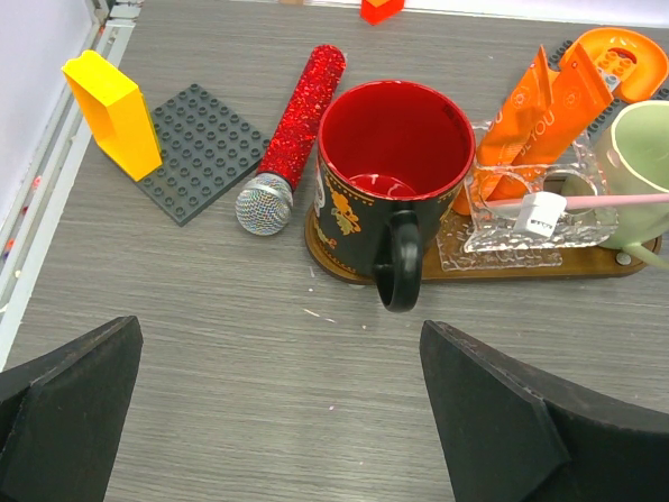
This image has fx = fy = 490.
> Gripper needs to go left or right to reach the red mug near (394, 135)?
Right, judging by the image.
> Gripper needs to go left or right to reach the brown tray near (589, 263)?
Right, judging by the image.
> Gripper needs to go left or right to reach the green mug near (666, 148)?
Right, judging by the image.
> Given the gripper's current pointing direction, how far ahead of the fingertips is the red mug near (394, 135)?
0.245 m in the pointing direction.
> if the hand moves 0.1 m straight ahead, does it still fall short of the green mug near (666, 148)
yes
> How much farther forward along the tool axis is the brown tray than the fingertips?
Roughly 0.180 m.
